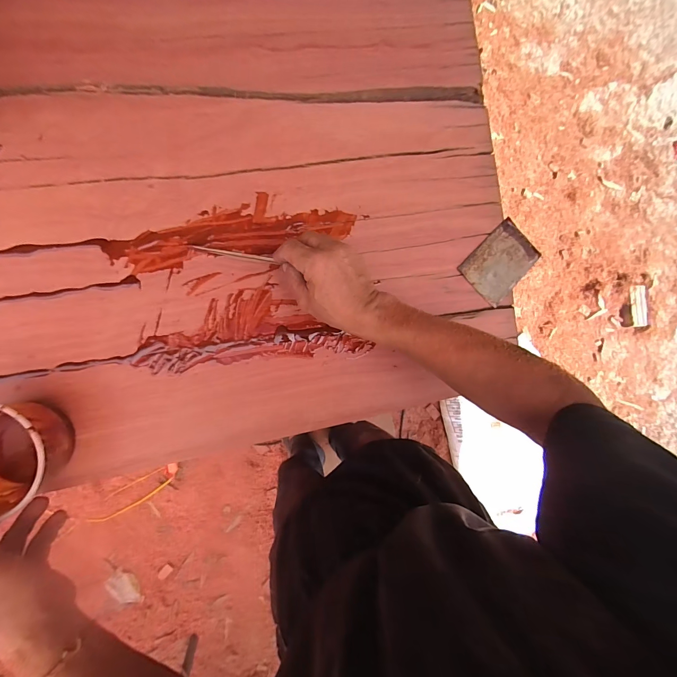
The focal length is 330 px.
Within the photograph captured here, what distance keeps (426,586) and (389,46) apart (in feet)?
2.072

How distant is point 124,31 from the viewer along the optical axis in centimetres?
41.8

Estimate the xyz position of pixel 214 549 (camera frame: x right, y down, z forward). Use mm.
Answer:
(-485, 823, 1292)

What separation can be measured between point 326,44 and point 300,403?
1.598ft

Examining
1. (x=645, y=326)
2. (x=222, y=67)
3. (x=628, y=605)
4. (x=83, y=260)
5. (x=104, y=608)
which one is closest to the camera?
(x=628, y=605)

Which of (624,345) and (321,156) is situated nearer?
(321,156)

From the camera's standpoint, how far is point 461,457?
1385 millimetres

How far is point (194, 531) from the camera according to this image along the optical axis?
1.282 metres

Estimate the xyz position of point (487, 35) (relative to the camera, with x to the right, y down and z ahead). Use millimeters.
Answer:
(792, -1608, 1756)

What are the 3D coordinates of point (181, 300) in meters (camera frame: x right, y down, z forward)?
(-0.192, -0.047, 0.404)

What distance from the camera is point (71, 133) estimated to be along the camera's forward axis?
39.6 cm

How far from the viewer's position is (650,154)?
183.6 cm

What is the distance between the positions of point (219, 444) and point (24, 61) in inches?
20.21

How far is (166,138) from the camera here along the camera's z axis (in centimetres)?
41.3

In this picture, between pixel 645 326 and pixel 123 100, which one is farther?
pixel 645 326

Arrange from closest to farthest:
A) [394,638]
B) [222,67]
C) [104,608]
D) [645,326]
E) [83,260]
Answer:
[394,638] < [83,260] < [222,67] < [104,608] < [645,326]

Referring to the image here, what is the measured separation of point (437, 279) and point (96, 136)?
1.518 feet

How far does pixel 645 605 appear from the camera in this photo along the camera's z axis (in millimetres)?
176

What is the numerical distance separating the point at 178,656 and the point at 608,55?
11.570 ft

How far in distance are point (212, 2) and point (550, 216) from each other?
1723 millimetres

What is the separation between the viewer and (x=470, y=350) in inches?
13.01

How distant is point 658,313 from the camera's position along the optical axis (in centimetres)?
170.5

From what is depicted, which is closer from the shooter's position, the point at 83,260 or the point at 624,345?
the point at 83,260
